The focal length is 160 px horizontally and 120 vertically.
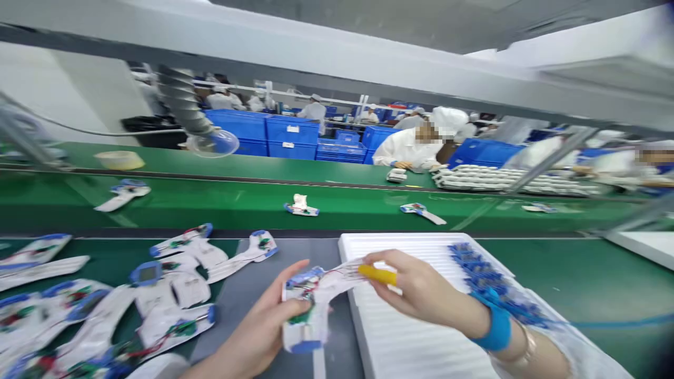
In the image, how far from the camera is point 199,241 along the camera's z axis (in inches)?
15.32

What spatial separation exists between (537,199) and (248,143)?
257.8cm

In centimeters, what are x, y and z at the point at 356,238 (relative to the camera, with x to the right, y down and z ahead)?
(6.6, 15.6, 41.2)

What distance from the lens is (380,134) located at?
6.458 feet

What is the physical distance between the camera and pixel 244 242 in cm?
40.6

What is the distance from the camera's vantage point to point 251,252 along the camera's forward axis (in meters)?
0.383

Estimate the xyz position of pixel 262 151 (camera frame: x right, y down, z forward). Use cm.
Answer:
(-85.8, -67.7, 205.9)

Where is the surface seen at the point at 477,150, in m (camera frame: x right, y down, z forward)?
(2.152, -0.808, 2.389)

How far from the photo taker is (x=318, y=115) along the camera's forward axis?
3.293m

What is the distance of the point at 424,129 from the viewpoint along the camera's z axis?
3.601 ft

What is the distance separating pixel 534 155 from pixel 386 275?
210.2cm

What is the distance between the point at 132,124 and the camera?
182.0cm

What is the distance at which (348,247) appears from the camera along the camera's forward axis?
0.401m

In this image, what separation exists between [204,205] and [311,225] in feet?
2.423

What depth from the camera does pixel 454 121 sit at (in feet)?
2.860
